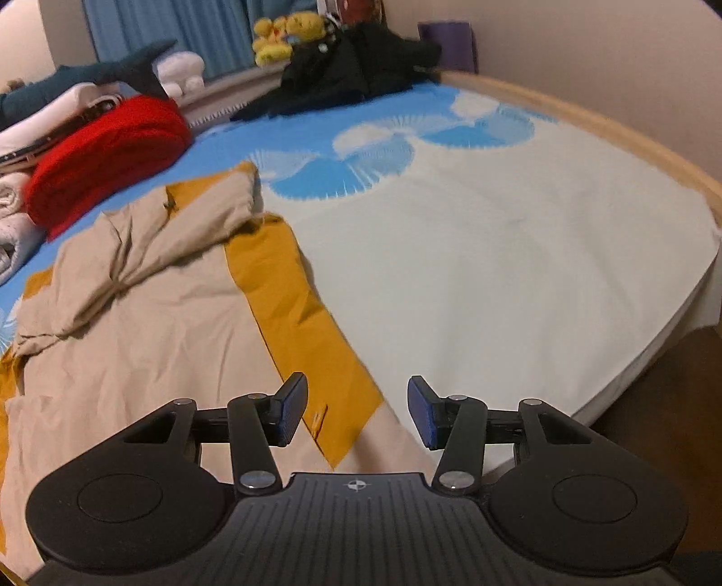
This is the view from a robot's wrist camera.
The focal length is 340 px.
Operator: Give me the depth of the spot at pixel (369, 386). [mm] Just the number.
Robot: 237
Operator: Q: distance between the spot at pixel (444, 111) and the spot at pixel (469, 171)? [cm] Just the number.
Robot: 34.0
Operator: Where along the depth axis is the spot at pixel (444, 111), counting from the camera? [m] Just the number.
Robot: 0.683
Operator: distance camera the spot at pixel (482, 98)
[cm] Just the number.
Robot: 69.4
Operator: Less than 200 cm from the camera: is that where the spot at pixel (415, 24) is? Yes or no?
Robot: yes
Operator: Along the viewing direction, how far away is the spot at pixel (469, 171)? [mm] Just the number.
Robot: 458
